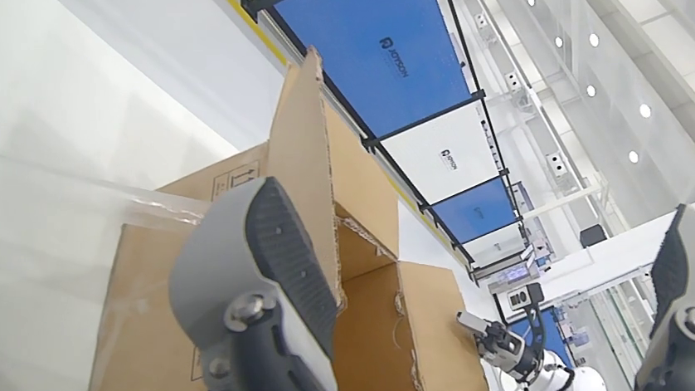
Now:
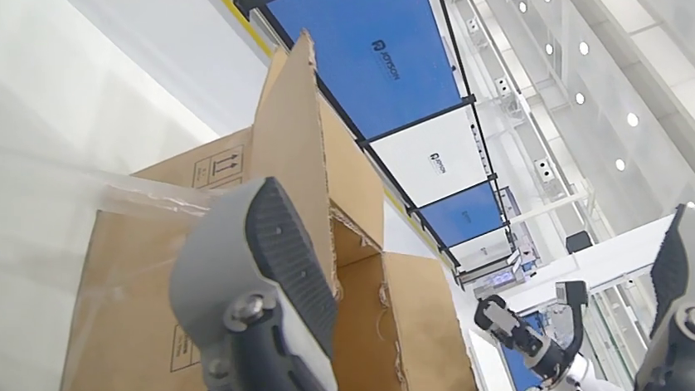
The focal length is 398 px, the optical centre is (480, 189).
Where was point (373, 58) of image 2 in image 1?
[381, 56]
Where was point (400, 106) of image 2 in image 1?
[410, 103]
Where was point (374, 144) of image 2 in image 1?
[385, 142]
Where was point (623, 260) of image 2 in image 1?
[637, 253]
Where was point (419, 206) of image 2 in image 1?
[431, 203]
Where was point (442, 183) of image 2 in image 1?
[453, 179]
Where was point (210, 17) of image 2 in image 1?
[218, 19]
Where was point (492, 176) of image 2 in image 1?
[504, 171]
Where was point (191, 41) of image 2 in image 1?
[200, 45]
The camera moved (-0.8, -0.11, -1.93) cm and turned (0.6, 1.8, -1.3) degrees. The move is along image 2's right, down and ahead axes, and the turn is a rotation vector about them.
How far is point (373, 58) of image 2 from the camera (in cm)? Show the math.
Match in image 1: (381, 56)
Lens distortion: small
Corrected for the turn = (381, 56) rotated by (-0.6, -1.8, 1.3) degrees = (371, 57)
Shift in x = 371 - 373 = -2 px, too small to triangulate
Depth by eye: about 282.9 cm
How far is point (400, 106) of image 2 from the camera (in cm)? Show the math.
Match in image 1: (410, 103)
Lens distortion: small
Corrected for the turn = (410, 103) rotated by (-0.6, -1.8, 1.3) degrees = (399, 105)
Shift in x = 399 - 400 = -1 px, too small to triangulate
Depth by eye: about 327.2 cm
